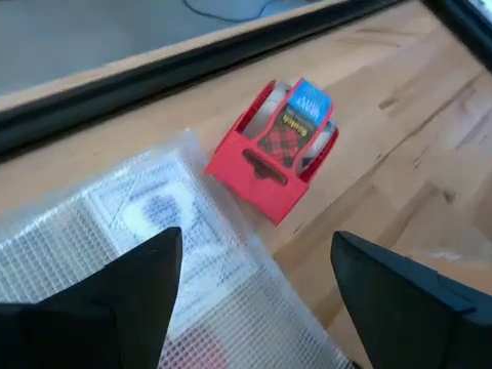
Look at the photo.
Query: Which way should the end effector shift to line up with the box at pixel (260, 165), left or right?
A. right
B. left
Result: A.
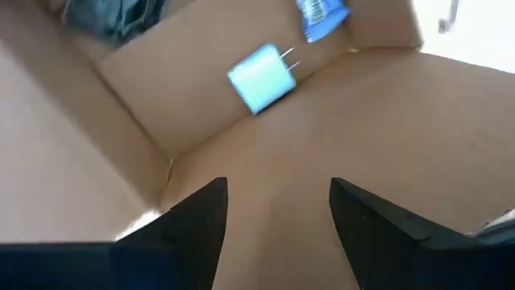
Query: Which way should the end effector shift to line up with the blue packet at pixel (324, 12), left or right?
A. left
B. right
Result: B.
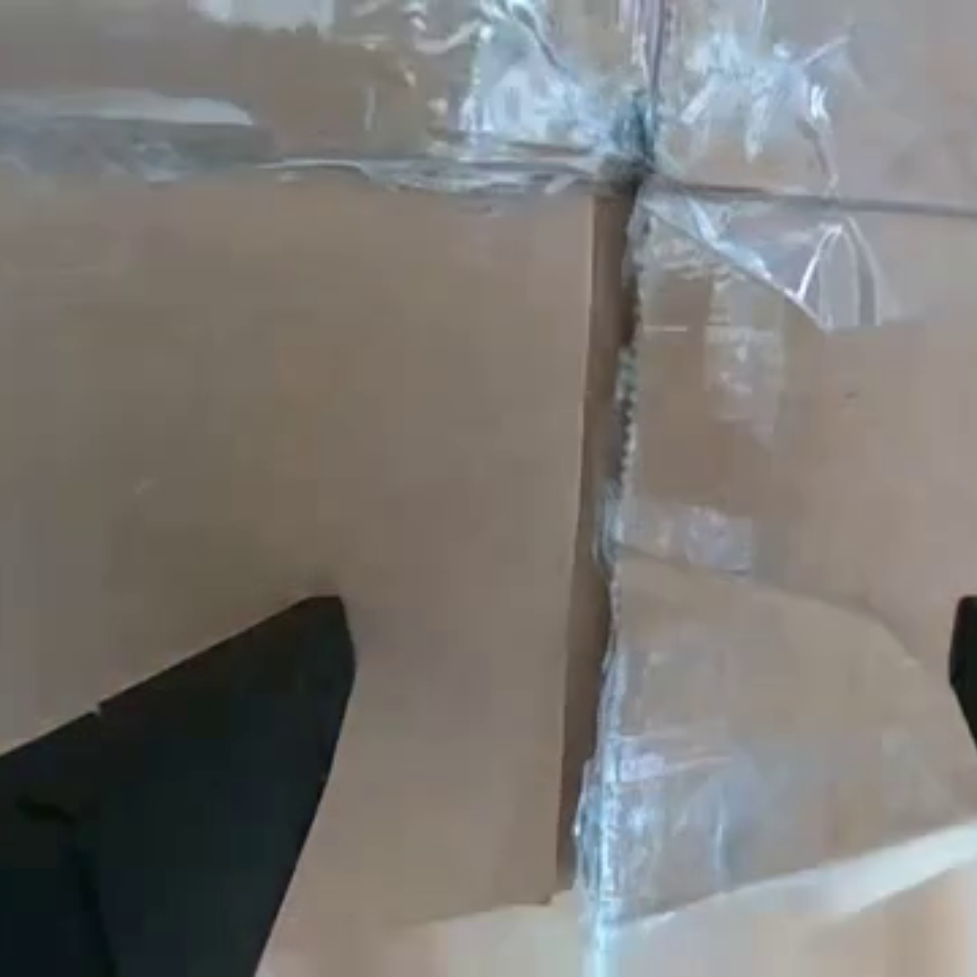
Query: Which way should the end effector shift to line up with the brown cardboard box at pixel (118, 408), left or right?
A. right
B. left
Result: B.
